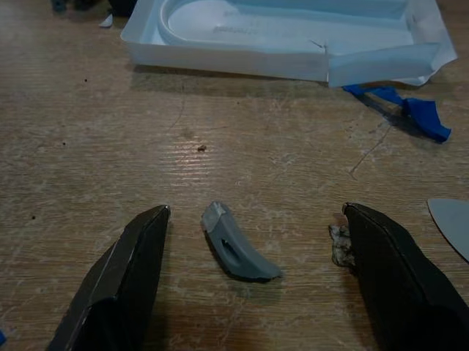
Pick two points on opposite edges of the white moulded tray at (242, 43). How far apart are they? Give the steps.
True size: about 17.3 cm
Opposite edges: (127, 43), (451, 43)
Size in pixels = 451 - 127 = 324 px
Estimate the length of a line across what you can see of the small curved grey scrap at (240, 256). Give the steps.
True size: about 3.1 cm
Opposite edges: (203, 212), (262, 282)
Size in pixels = sqrt((262 - 203)^2 + (282 - 212)^2) = 92 px
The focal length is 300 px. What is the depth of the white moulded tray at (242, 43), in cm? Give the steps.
Depth = focal length * true size / size in pixels = 300 * 17.3 / 324 = 16.0 cm
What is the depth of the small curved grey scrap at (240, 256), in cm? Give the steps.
Depth = focal length * true size / size in pixels = 300 * 3.1 / 92 = 10.1 cm
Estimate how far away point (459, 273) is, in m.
0.100
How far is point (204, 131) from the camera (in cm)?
14.3
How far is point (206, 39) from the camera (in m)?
0.164
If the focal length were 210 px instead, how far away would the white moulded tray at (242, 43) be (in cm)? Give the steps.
Depth = focal length * true size / size in pixels = 210 * 17.3 / 324 = 11.2 cm
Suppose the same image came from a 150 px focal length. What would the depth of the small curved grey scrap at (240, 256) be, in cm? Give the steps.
Depth = focal length * true size / size in pixels = 150 * 3.1 / 92 = 5.1 cm
